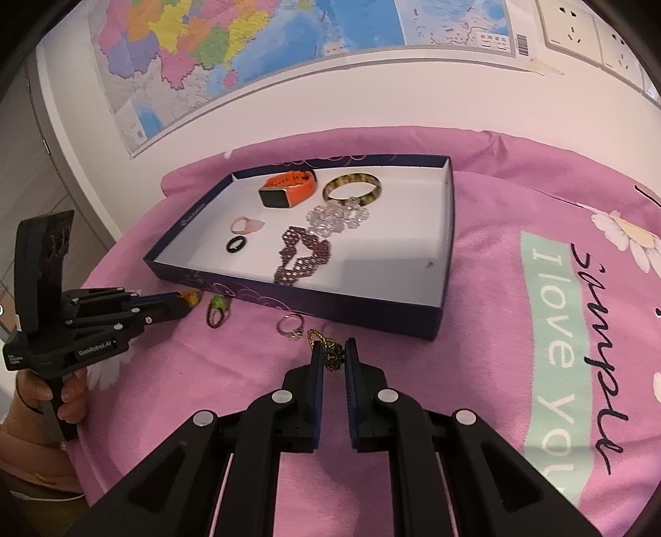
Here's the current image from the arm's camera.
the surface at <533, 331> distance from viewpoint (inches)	4.6
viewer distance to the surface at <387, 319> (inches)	5.2
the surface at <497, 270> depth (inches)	6.0
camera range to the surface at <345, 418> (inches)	4.6
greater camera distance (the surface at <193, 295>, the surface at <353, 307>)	surface at <193, 295>
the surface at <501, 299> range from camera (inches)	5.4
